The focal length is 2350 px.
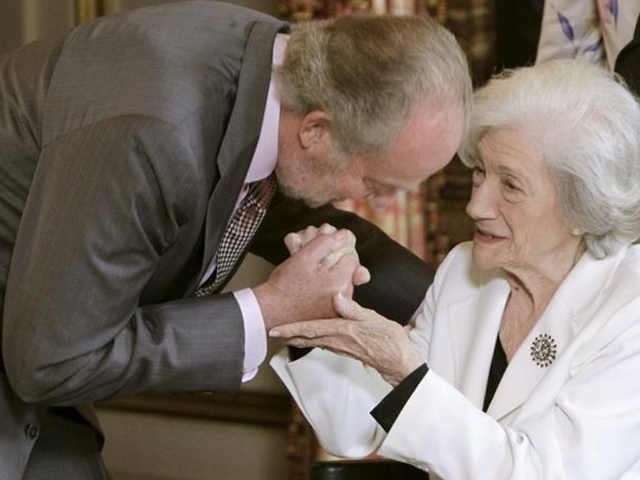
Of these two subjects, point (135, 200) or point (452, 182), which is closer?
point (135, 200)

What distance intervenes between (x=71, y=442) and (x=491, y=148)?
928mm

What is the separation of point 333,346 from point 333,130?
46cm

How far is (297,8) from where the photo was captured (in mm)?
7008

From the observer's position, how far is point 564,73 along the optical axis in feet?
13.8

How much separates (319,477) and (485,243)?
0.52 m

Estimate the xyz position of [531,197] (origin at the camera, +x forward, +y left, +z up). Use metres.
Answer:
(4.20, -0.38, 0.08)

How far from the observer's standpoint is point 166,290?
3.96 meters

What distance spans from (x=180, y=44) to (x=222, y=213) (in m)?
0.30

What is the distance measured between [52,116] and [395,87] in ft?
1.69

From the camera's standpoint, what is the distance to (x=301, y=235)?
409 centimetres

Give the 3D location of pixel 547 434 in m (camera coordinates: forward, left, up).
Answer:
(3.84, -0.37, -0.32)

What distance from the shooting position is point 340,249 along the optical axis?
3.91 metres

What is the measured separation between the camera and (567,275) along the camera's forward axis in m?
4.23

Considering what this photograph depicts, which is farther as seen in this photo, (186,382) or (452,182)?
(452,182)

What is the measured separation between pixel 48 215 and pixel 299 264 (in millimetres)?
545

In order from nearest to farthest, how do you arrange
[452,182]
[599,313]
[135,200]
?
[135,200] < [599,313] < [452,182]

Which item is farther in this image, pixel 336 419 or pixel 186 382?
pixel 336 419

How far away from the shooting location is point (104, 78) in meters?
3.52

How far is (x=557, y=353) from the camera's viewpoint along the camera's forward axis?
4.11 meters

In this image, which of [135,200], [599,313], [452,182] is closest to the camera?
[135,200]

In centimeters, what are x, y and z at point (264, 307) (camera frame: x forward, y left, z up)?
(376, 9, -11)

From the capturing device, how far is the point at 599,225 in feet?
13.6
